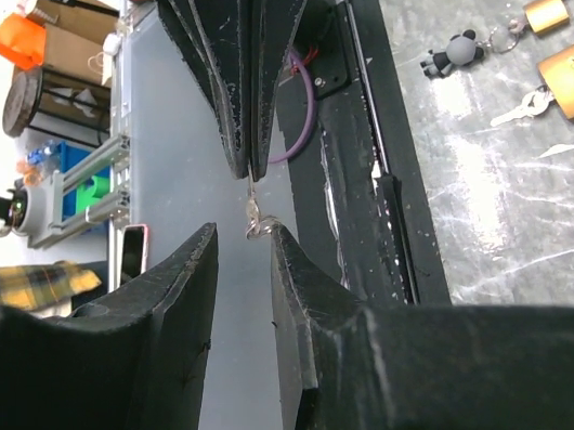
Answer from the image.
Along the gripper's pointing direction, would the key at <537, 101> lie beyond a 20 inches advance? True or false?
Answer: false
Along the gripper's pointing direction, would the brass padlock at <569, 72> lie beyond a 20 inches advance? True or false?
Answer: false
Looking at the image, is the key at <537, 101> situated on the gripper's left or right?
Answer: right
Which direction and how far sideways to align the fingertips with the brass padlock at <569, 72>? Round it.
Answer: 10 inches right
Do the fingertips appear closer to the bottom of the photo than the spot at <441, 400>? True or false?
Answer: false
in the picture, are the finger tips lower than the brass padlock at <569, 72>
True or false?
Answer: true
